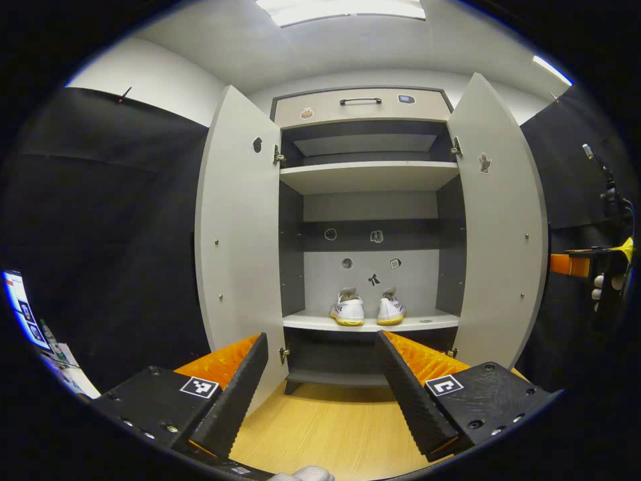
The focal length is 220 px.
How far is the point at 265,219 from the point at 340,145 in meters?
0.43

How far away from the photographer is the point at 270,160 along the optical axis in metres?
0.46

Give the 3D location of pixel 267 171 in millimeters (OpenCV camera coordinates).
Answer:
(-121, -178, 451)

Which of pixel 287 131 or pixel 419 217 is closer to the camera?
pixel 287 131

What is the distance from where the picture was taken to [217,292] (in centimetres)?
29.2

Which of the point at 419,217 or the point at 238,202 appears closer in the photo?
the point at 238,202

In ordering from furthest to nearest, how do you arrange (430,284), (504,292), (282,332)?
1. (430,284)
2. (282,332)
3. (504,292)

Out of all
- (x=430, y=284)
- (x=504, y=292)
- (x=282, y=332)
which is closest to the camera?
(x=504, y=292)

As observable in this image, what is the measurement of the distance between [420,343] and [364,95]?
0.86 meters

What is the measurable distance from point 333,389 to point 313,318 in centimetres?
31.7

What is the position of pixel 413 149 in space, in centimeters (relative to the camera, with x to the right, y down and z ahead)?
(33.7, -37.7, 66.3)

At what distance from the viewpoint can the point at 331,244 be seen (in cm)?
74.9

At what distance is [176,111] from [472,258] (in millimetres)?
1496

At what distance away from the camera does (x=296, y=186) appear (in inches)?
24.98

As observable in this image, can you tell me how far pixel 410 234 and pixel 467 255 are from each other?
28.0 centimetres

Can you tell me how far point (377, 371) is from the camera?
0.54 m

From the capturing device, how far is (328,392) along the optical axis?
53.6 centimetres

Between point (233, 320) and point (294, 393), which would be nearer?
point (233, 320)

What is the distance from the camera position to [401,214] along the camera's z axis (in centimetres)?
70.3

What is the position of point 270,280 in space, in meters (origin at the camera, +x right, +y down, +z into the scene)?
(-0.114, 0.103, 0.463)

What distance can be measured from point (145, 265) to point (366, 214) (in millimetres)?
919

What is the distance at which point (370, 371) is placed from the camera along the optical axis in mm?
543

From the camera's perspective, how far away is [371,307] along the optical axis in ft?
2.34
